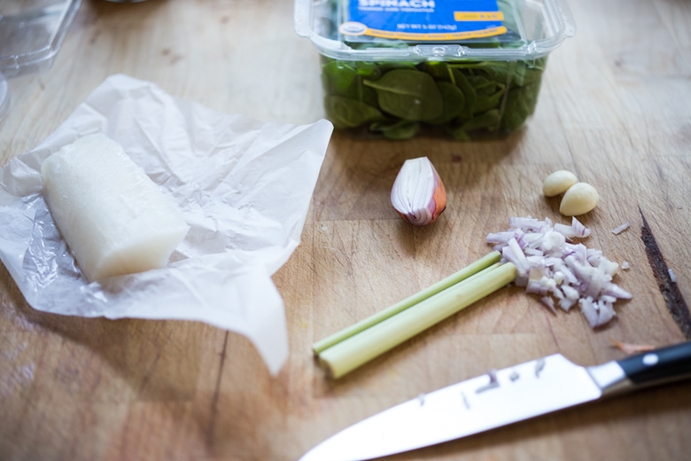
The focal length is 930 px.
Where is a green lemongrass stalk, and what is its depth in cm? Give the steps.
Pixel: (413, 321)
Opposite edges: (324, 367), (514, 268)
Apparent span = sqrt((514 - 324)^2 + (367 - 268)^2) = 214 px
Actual span: about 11.6 cm
Distance from the camera = focal length * actual span / apparent span = 930 * 11.6 / 214 = 50.4 cm
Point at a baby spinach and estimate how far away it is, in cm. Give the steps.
Pixel: (431, 96)
Opposite edges: (325, 96), (536, 96)
Apparent span = 536 - 325 = 211 px
Actual span: about 13.7 cm
Distance from the camera = focal length * actual span / apparent span = 930 * 13.7 / 211 = 60.4 cm
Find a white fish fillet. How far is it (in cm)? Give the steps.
Pixel: (110, 208)
Opposite edges: (58, 152), (161, 267)
Apparent span = sqrt((161 - 58)^2 + (267 - 152)^2) = 154 px
Actual span: about 8.8 cm
Distance from the camera = focal length * actual span / apparent span = 930 * 8.8 / 154 = 53.1 cm
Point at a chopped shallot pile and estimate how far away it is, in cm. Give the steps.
Pixel: (560, 267)
Opposite edges: (491, 233), (613, 306)
Apparent span = sqrt((613 - 491)^2 + (306 - 233)^2) = 142 px
Actual span: about 8.1 cm
Distance from the camera = focal length * actual span / apparent span = 930 * 8.1 / 142 = 53.0 cm
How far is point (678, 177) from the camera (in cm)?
59.3
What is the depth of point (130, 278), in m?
0.52
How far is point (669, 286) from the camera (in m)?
0.53
